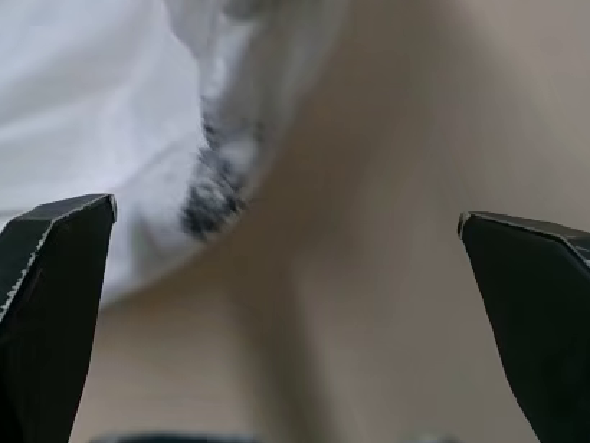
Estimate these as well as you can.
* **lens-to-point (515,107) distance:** 0.15 meters
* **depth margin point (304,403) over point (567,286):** 0.05 meters
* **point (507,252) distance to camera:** 0.09 meters
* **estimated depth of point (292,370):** 0.13 meters
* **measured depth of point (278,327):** 0.13 meters
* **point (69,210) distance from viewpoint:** 0.08 meters
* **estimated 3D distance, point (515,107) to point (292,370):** 0.08 meters
